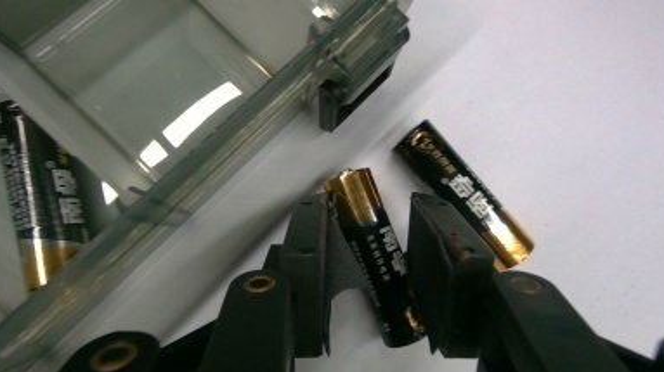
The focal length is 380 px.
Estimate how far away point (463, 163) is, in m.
0.11
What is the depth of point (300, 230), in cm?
7.8
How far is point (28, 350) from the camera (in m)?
0.08
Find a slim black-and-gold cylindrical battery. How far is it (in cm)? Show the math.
Position in the image: (436, 163)
Endpoints: (409, 132), (520, 260)
Size in pixels = √((520 − 409)² + (260 − 132)²) = 169 px
Physical size ≈ 4.8 cm
Distance from the camera = focal length × physical size ÷ size in pixels = 380 × 4.8 ÷ 169 = 10.8 cm
